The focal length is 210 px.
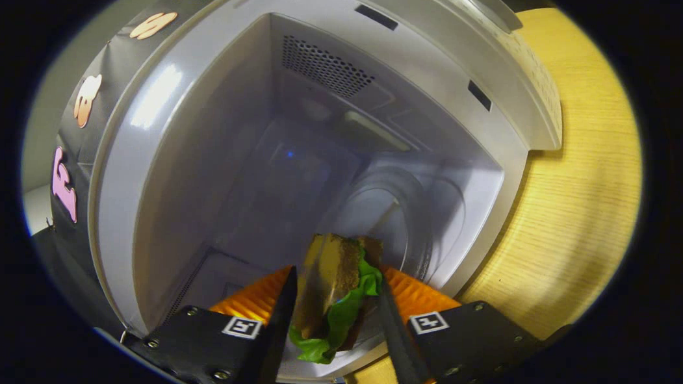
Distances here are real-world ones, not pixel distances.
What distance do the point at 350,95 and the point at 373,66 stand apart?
0.162ft

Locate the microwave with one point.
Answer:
(118, 156)

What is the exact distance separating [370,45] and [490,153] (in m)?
0.103

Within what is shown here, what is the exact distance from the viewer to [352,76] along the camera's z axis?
109 millimetres

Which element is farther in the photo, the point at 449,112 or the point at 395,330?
the point at 449,112

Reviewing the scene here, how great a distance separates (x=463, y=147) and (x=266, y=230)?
321 millimetres

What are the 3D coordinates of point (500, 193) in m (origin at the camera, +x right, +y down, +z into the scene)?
(0.112, 0.002, 0.119)

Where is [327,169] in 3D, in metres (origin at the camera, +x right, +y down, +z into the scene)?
(-0.022, -0.041, 0.346)

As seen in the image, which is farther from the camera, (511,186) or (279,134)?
(279,134)

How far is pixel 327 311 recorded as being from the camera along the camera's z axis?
0.311 feet

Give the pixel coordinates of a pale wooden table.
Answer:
[579,189]

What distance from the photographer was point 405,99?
11.0 cm

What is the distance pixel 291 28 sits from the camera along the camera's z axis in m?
0.073

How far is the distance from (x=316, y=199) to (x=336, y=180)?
4.9 centimetres

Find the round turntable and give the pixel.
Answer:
[412,208]

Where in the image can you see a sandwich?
(333,286)

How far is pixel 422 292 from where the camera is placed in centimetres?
9.4

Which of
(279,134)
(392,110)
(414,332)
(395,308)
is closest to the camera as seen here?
(414,332)

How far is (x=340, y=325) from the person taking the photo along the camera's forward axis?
9.3 cm

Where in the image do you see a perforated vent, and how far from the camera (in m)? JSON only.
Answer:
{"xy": [327, 66], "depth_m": 0.107}

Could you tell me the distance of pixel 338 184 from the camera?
35.7cm

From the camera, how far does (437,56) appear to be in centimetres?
8.7
